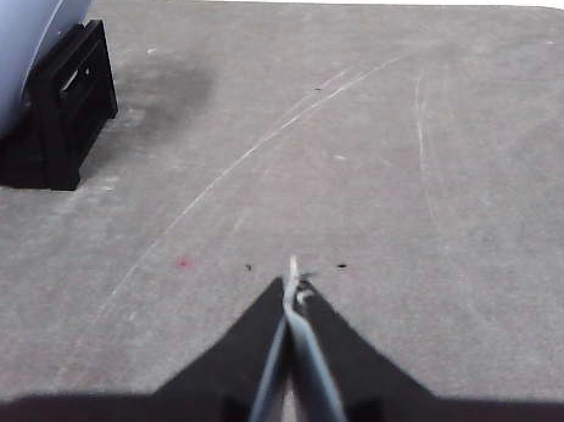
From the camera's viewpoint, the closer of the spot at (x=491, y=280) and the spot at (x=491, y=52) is the spot at (x=491, y=280).
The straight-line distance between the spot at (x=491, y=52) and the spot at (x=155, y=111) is 371 millimeters.
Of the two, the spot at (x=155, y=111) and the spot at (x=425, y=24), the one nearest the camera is the spot at (x=155, y=111).
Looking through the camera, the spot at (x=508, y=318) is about 282 millimeters away.
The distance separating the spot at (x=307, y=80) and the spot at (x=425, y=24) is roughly 236 millimeters.
